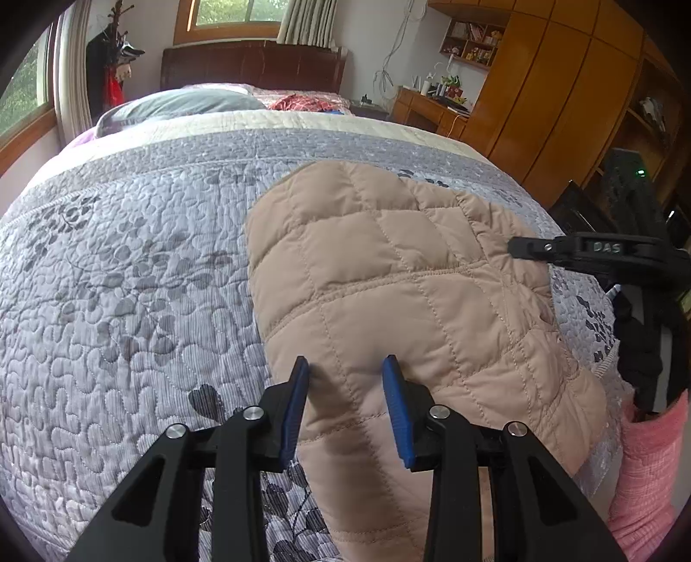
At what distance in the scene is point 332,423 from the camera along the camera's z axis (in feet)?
0.367

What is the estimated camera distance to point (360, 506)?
93 mm

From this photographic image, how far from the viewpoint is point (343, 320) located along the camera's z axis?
0.415 ft

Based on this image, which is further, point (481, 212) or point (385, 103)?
point (385, 103)

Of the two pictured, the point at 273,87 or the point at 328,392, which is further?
the point at 273,87

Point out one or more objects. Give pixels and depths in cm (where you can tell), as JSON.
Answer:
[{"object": "tan quilted jacket", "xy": [389, 277], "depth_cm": 13.8}, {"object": "grey pillow", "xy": [182, 104], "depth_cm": 62.4}, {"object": "desk", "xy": [428, 108], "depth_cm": 204.0}, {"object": "dark headboard", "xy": [255, 65]}]

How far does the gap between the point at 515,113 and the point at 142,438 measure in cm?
222.6

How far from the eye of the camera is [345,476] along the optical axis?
10.1 cm

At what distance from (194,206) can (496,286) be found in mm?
323

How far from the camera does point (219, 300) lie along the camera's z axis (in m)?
0.209

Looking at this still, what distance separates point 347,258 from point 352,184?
64 millimetres

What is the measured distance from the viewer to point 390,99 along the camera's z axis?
243.0 cm

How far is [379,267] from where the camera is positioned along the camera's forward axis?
140mm

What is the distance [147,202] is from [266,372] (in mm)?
278

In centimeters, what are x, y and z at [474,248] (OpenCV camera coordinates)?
(9.5, -3.3, 17.5)

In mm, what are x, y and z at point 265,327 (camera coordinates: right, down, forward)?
(-44, 19, 143)

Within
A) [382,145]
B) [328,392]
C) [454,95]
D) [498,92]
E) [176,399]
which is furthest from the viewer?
[454,95]

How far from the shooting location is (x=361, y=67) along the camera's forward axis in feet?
6.728
